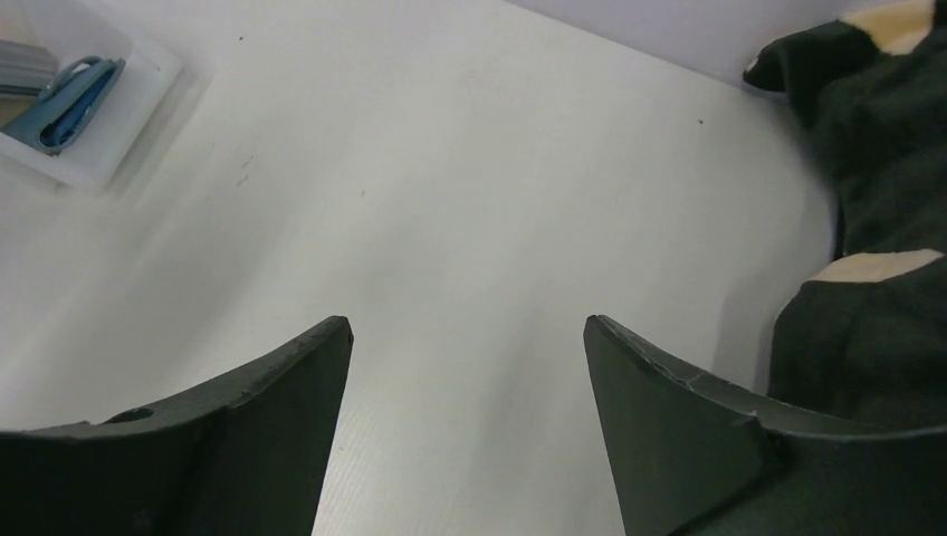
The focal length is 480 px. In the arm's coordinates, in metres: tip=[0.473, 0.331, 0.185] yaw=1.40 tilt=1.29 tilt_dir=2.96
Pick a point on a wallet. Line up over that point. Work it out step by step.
Wallet: at (50, 123)
Spot straight below the gripper: (459, 401)
Offset right in the image: about -0.260 m
Offset up in the image: about 0.160 m
Image right, in the arm's axes = (cos(yaw), sin(yaw)) = (cos(1.40), sin(1.40)) = (0.170, 0.985)
Image up, in the arm's axes = (-sin(yaw), cos(yaw)) = (-0.985, 0.170)
Move = offset right * image right + offset up * image up = -0.260 * (0.170, 0.985) + 0.160 * (-0.985, 0.170) = (-0.202, -0.229) m
New position = tip + move = (0.473, 0.331) + (-0.202, -0.229) = (0.271, 0.102) m
Length of the move = sqrt((-0.202)^2 + (-0.229)^2) = 0.305 m
Lined up before moving (within 0.02 m)? 0.305 >= 0.02, so no
